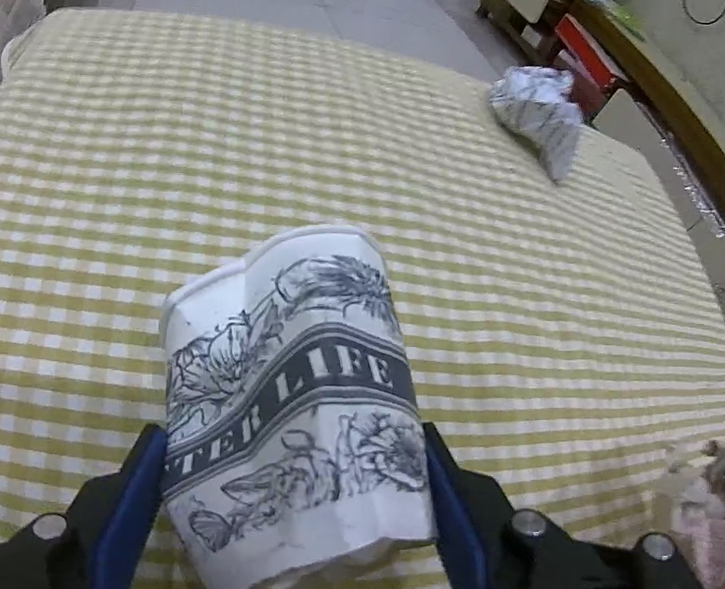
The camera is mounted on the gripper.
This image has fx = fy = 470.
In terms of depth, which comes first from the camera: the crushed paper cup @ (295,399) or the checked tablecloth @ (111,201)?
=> The crushed paper cup
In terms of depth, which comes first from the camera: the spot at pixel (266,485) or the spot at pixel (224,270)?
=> The spot at pixel (266,485)
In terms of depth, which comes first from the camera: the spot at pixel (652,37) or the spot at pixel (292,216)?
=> The spot at pixel (292,216)
